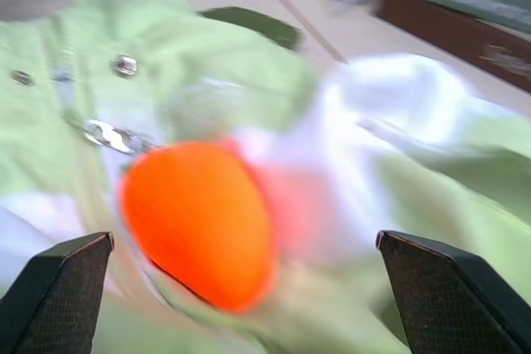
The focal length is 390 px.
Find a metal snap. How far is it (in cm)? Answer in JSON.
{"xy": [125, 65], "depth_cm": 23.9}
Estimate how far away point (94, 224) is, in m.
0.178
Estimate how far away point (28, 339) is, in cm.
6.1
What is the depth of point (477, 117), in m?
0.180
